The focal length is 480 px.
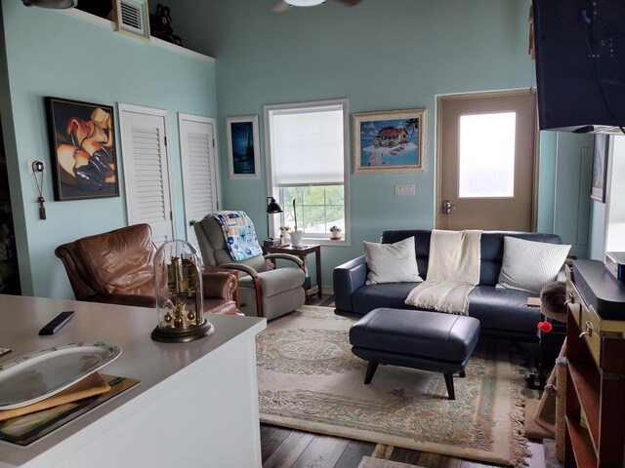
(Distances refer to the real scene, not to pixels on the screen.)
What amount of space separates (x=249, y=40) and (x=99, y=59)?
6.18ft

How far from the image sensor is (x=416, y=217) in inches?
199

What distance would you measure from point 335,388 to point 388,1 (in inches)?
152

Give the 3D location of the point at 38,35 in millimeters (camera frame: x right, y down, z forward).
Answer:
(-2061, -1495, 3621)

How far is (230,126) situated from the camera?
5.70 metres

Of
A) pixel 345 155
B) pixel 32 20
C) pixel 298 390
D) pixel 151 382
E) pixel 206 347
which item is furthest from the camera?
pixel 345 155

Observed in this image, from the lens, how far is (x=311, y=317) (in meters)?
4.46

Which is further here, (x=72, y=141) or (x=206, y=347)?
(x=72, y=141)

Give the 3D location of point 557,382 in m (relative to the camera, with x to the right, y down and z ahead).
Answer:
(1.04, 0.63, 2.05)

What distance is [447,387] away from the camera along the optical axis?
281cm

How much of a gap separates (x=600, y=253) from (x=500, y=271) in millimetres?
733

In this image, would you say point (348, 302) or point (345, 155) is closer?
point (348, 302)

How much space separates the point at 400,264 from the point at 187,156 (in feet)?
8.67

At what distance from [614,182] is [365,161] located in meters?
2.44

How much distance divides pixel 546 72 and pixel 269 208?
4.02 m

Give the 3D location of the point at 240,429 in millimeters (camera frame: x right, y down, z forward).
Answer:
(-215, 586, 1439)

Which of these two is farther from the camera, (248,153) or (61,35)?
(248,153)

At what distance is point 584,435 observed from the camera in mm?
1737

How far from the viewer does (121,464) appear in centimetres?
103

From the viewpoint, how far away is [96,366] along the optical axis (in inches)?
43.3

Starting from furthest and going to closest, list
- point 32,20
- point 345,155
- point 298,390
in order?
1. point 345,155
2. point 32,20
3. point 298,390

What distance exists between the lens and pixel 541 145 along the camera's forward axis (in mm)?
4539

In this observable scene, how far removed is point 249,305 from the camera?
4219 mm
